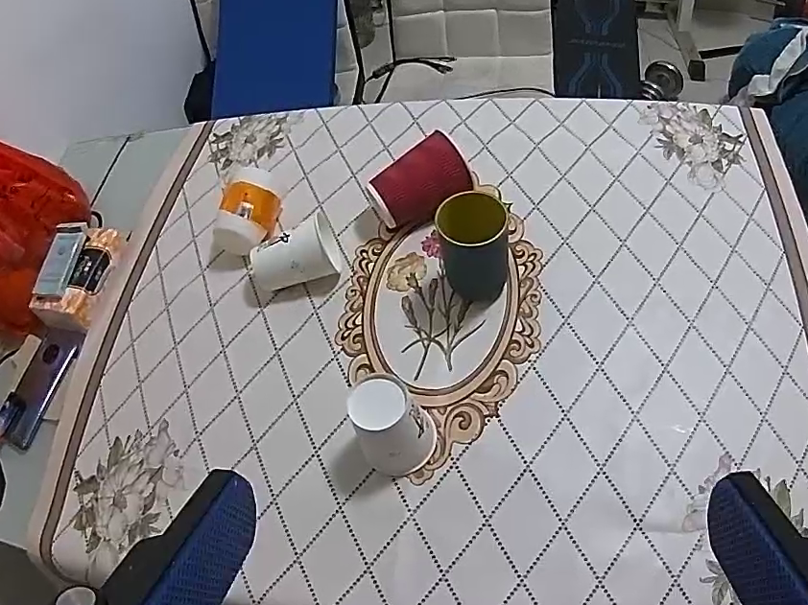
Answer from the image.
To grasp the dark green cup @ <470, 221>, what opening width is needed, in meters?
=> Approx. 0.063 meters
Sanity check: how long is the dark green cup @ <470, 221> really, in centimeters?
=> Approx. 11.6 centimeters
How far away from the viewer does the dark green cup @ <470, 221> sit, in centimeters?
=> Approx. 58.5 centimeters
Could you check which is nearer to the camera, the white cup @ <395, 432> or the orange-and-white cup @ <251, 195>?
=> The white cup
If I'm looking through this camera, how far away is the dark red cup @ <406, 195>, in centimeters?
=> Approx. 65.2 centimeters
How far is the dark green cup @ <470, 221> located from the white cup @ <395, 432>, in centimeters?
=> Approx. 22.6 centimeters
